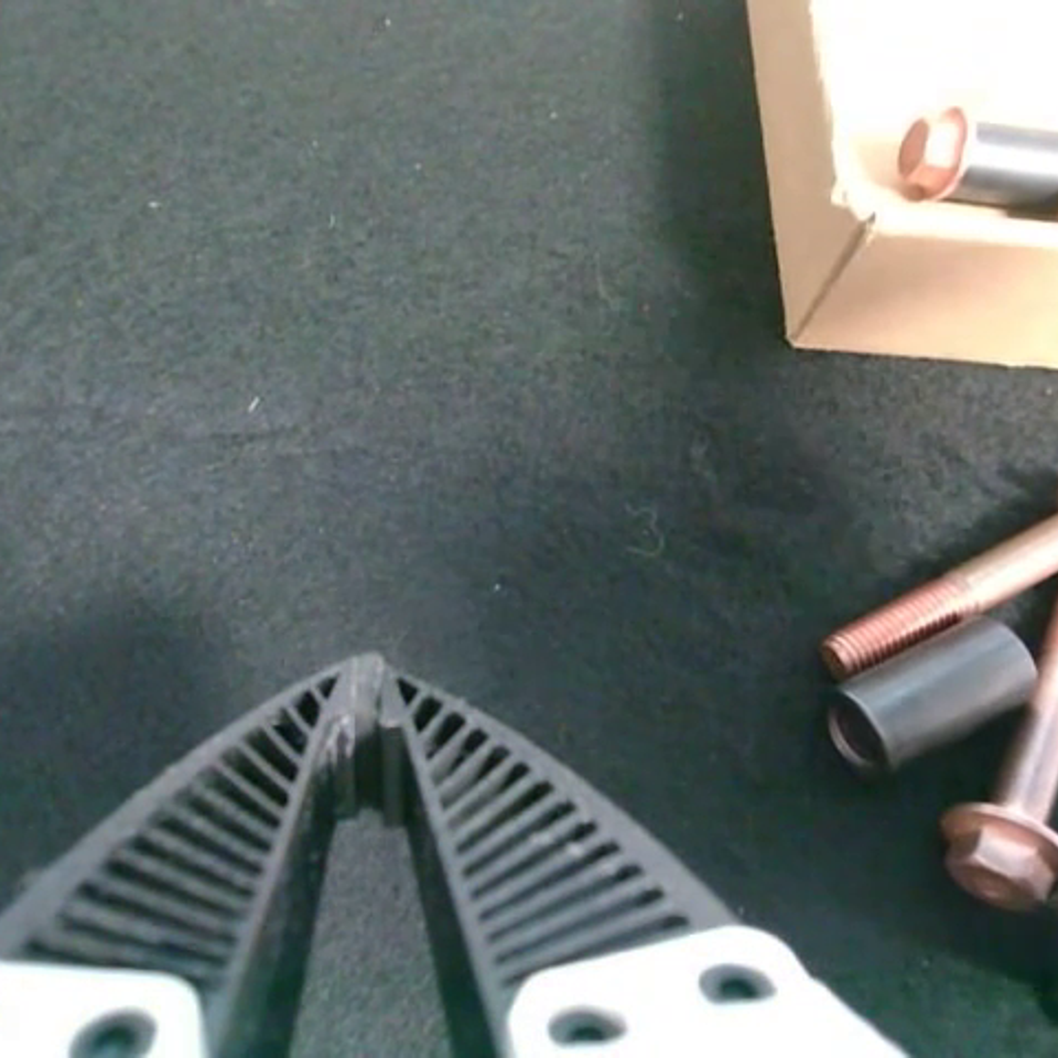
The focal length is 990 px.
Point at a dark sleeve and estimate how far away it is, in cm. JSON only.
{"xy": [931, 695], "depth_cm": 16.9}
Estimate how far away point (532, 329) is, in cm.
21.1
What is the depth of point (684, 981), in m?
0.07
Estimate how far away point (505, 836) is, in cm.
9.3
